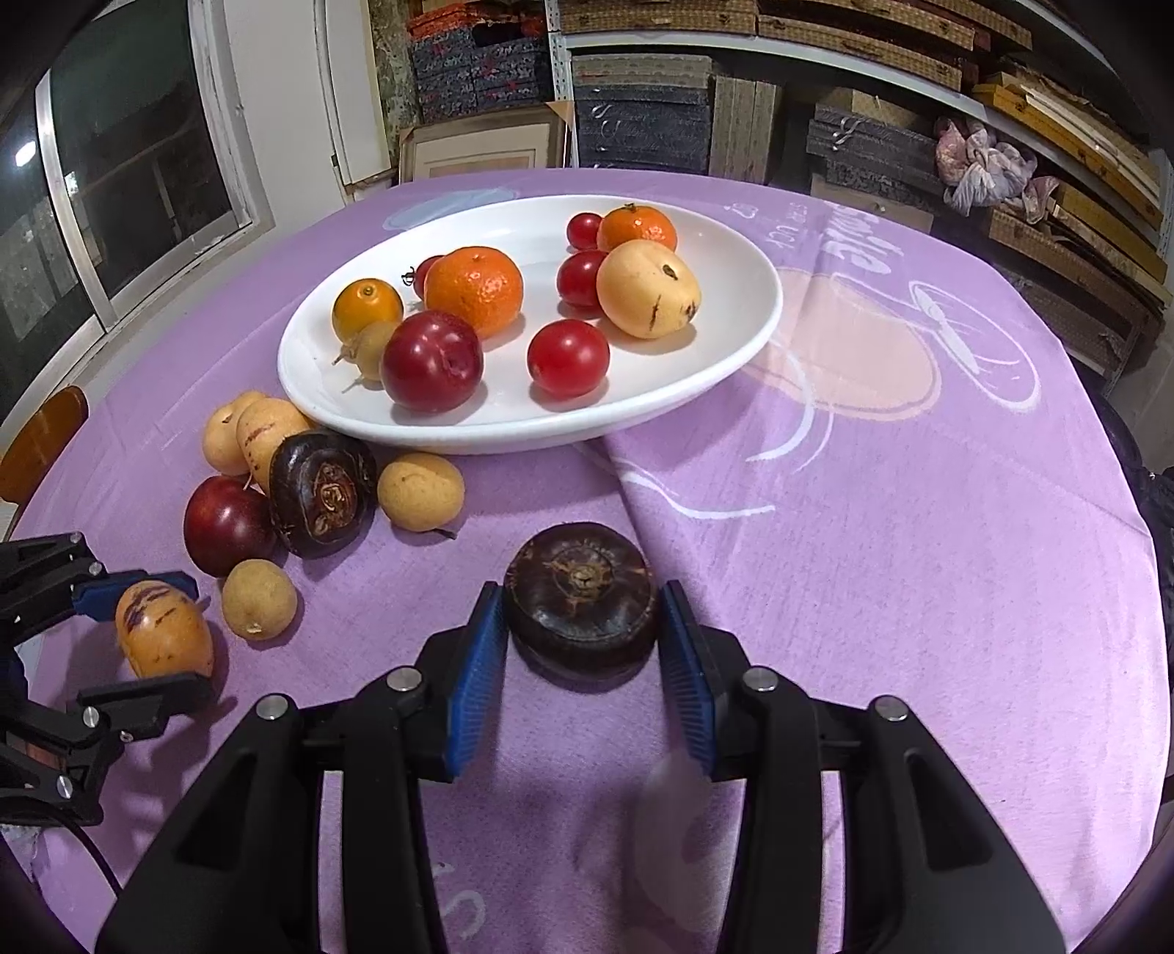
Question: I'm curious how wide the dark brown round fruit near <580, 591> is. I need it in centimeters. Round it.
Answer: 4 cm.

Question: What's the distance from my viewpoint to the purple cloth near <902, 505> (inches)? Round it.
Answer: 6 in.

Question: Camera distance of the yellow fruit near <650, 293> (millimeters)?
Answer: 174 mm.

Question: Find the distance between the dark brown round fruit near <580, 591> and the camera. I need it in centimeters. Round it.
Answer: 11 cm.

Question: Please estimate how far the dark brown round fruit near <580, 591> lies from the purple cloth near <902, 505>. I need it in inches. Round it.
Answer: 5 in.

